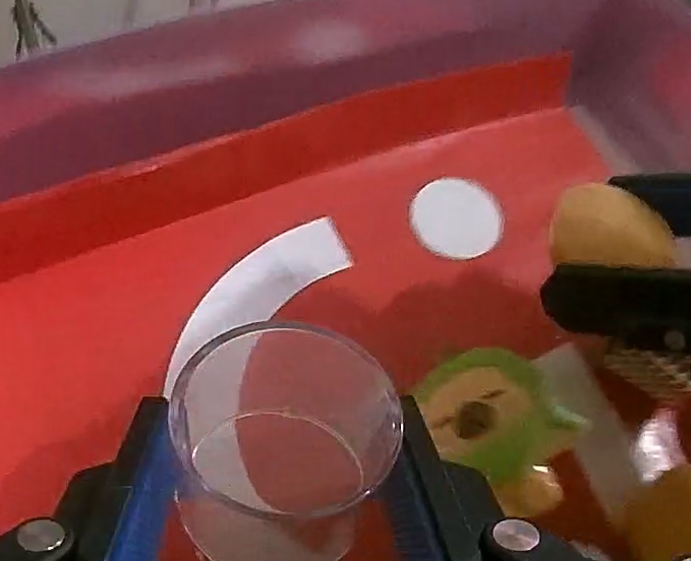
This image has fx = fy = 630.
Depth reading at point (26, 254)?
(A) 0.088 m
(B) 0.173 m
B

Check whether the distance from the camera to point (130, 172) exceeds 0.092 m.
(A) No
(B) Yes
B

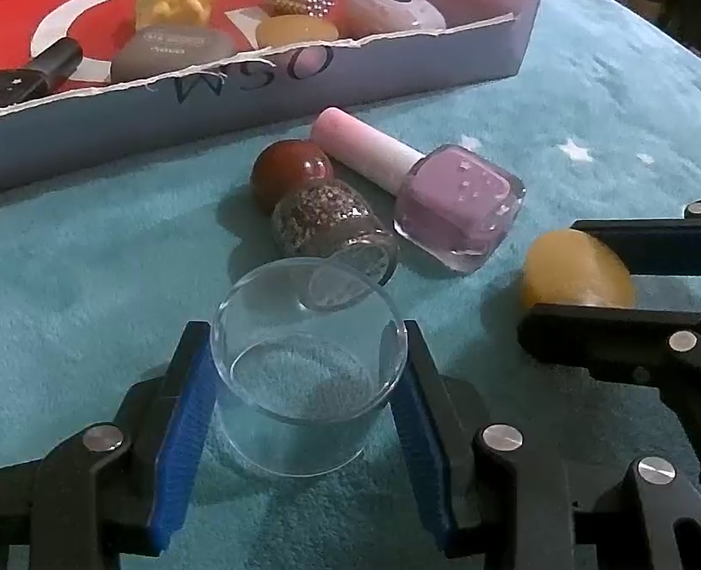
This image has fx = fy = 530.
Depth reading at point (640, 306)?
(A) 0.089 m
(B) 0.167 m
B

Check whether the distance from the camera to point (694, 24) exceeds 1 m.
(A) No
(B) Yes
B

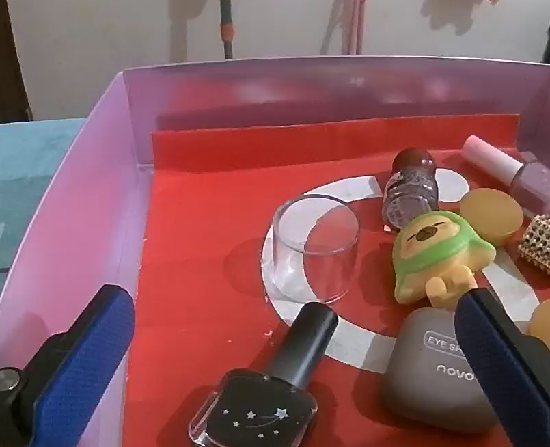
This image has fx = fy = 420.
Depth reading at point (86, 440)?
(A) 0.077 m
(B) 0.126 m
B

Check whether the distance from the camera to point (316, 178) exceeds 0.36 m.
(A) Yes
(B) No
B

